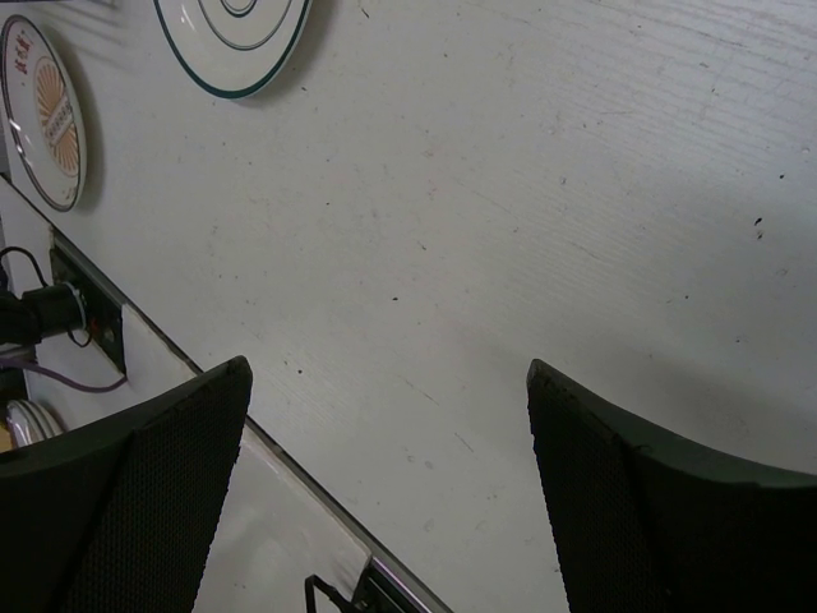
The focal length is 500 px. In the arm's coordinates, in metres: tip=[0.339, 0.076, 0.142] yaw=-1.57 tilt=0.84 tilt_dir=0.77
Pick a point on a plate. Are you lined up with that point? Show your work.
Plate: pixel (231, 45)
Going straight down, the gripper lands at: (557, 283)
Error right in the image ≈ -0.249 m
Error up in the image ≈ 0.130 m
Image right, in the arm's axes = (cos(yaw), sin(yaw)) = (cos(-1.57), sin(-1.57)) = (0.001, -1.000)
Image up, in the arm's axes = (-sin(yaw), cos(yaw)) = (1.000, 0.001)
Move = error right × image right + error up × image up = -0.249 × (0.001, -1.000) + 0.130 × (1.000, 0.001) = (0.130, 0.249) m
New position = tip + move = (0.339, 0.076) + (0.130, 0.249) = (0.469, 0.325) m
Distance to move = √(0.130² + 0.249²) = 0.281 m
Lined up (within 0.02 m)? 0.281 ≥ 0.02, so no
